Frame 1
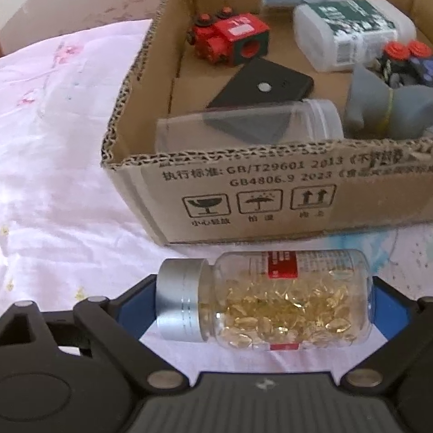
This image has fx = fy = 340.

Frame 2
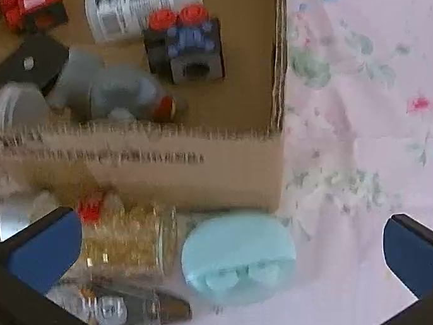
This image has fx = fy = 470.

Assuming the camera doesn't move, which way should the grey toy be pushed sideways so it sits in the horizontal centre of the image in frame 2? right
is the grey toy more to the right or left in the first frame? right
